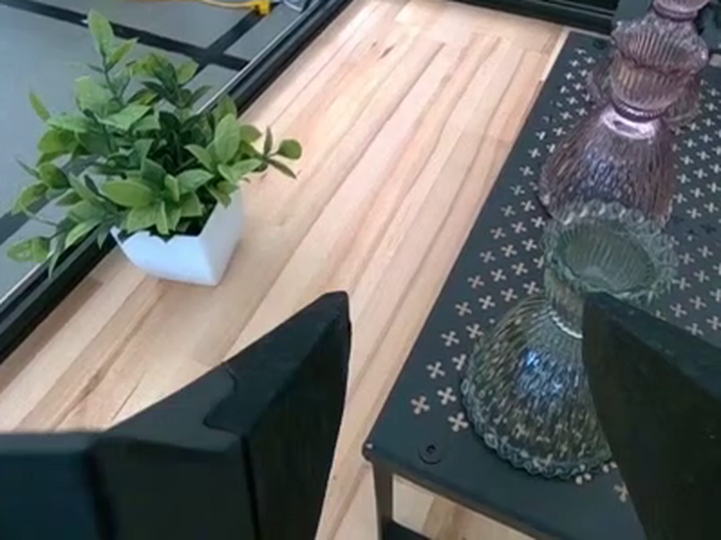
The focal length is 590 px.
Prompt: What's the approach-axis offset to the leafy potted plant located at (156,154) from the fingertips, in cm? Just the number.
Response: 24.6

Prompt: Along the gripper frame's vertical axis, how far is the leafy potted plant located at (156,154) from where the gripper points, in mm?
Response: down 27

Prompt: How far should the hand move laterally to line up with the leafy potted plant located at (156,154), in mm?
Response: left 168

